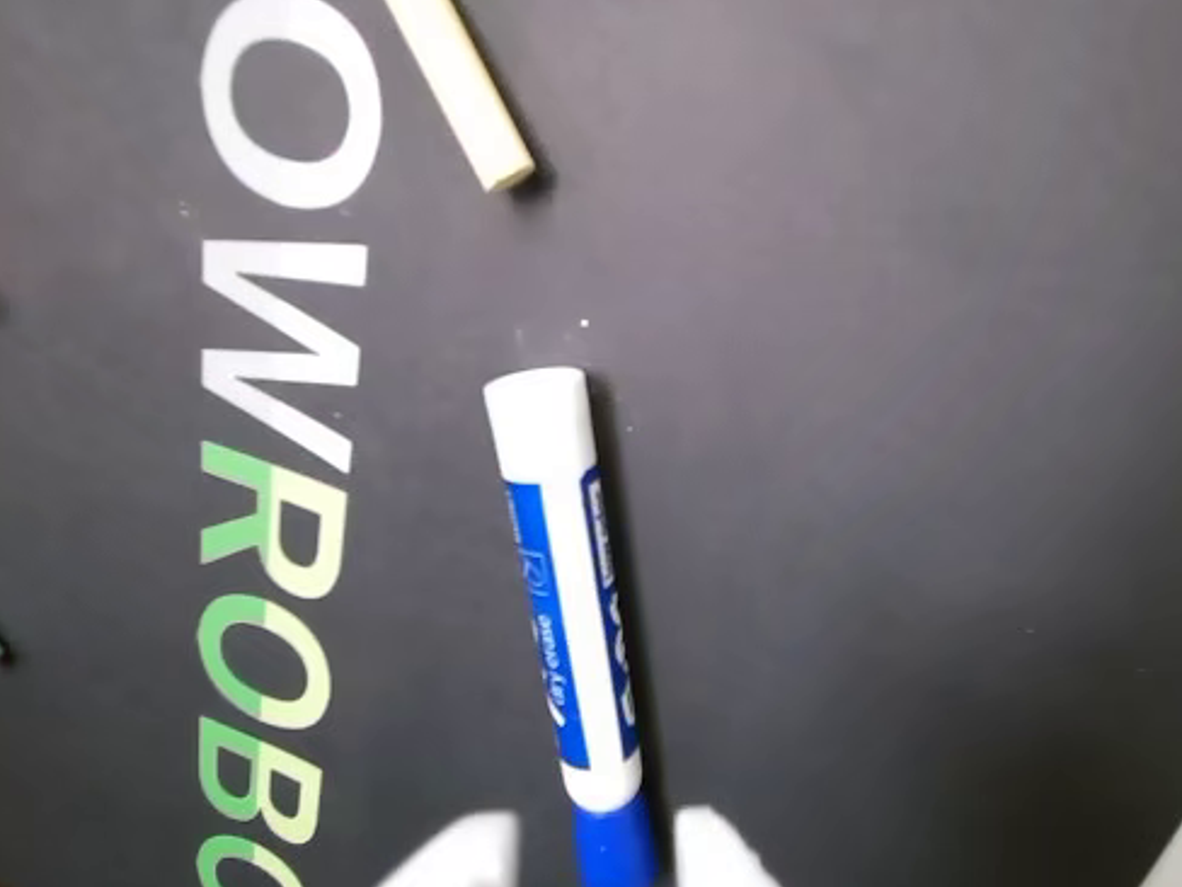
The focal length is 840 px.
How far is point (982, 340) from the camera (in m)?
0.137
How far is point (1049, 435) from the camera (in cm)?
13.9
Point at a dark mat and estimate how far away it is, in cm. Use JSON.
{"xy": [945, 350], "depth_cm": 13.9}
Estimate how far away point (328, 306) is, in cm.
16.9
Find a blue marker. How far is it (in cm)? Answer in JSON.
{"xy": [563, 604], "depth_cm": 15.7}
